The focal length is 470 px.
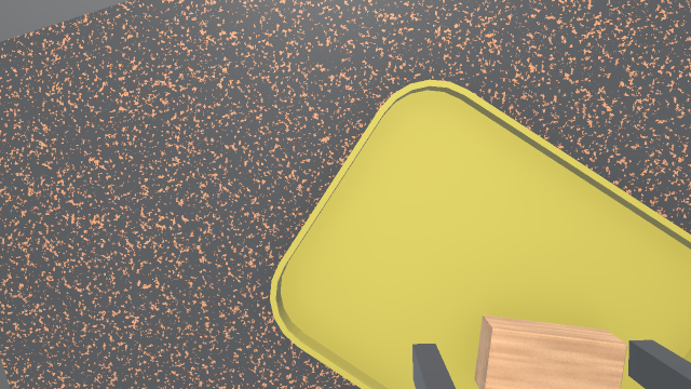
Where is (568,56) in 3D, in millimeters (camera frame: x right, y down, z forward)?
(97, -60, 205)

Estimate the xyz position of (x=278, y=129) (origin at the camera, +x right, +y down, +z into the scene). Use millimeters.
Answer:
(-31, -30, 213)

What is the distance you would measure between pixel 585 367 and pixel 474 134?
0.11 metres

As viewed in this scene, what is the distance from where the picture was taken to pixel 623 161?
8.12 inches

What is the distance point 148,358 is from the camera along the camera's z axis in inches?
8.75

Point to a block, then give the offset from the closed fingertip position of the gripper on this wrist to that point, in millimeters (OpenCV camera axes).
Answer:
(546, 356), offset (24, 15, 44)

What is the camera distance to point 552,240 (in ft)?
0.68

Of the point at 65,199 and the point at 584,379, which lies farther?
the point at 65,199

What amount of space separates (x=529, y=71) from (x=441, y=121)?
44mm

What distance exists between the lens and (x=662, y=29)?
0.664 ft

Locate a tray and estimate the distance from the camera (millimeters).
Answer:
(471,245), 209 millimeters

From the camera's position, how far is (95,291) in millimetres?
222

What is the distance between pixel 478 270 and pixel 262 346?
10.5 centimetres

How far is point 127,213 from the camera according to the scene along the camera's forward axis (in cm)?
21.9

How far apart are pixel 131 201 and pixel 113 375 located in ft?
0.27

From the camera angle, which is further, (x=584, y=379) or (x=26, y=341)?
(x=26, y=341)

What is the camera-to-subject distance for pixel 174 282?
8.65 inches

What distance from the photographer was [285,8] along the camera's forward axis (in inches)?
8.26
